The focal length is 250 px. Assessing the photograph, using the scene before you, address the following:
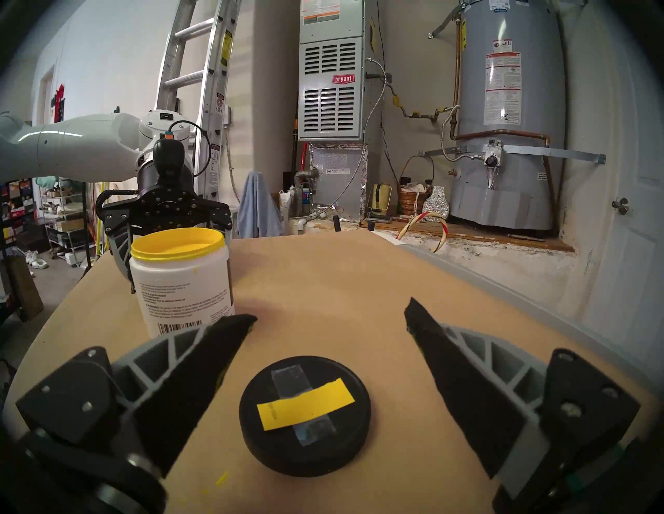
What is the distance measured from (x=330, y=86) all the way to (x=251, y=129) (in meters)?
0.510

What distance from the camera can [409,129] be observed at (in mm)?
1752

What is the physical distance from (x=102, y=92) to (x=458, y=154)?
117.77 inches

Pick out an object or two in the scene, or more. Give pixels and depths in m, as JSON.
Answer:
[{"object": "black lid", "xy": [306, 415], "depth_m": 0.126}]

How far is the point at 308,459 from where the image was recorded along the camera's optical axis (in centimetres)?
10.3

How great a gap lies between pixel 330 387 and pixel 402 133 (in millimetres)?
1962

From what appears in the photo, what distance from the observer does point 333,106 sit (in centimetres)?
124.8

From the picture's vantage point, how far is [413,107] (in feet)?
5.574

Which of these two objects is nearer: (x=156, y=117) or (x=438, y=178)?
(x=156, y=117)

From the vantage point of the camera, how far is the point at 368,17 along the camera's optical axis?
1.110 m

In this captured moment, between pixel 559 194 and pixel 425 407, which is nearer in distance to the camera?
pixel 425 407

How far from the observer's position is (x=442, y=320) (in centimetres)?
22.7

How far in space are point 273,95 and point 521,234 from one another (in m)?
1.690

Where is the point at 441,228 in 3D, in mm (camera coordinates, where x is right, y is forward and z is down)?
(610, 1320, -126)

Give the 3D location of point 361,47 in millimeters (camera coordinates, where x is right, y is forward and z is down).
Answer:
(164, 1118, -1012)

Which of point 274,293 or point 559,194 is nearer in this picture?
point 274,293

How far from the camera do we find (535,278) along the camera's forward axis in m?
1.146

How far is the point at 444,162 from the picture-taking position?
5.295 feet
